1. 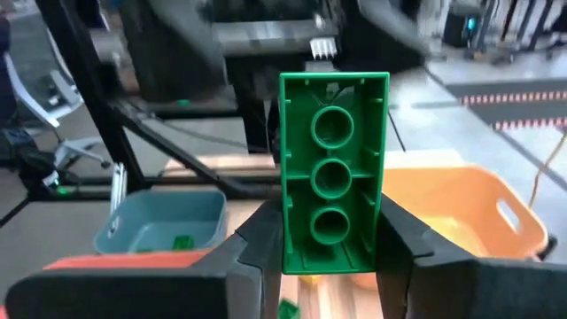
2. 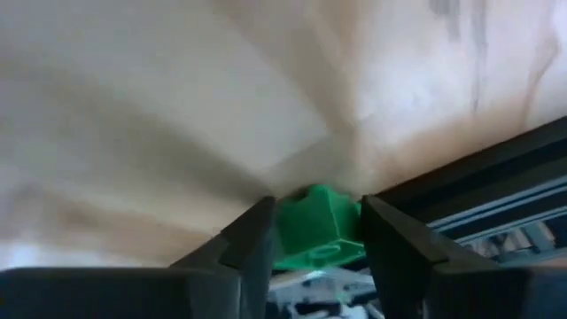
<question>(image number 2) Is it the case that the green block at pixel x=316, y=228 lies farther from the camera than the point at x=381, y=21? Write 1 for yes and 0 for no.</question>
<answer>1</answer>
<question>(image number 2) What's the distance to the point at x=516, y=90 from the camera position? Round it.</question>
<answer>It's roughly 0.1 m from the lens.</answer>
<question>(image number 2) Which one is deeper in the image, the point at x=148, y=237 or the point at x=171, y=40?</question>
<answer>The point at x=148, y=237 is the more distant one.</answer>
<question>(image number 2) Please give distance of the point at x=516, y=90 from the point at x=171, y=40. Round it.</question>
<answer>They're about 0.1 m apart.</answer>
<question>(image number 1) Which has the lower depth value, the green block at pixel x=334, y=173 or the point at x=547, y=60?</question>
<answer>The green block at pixel x=334, y=173.</answer>
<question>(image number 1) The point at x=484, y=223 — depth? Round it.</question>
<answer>It's about 0.5 m away.</answer>
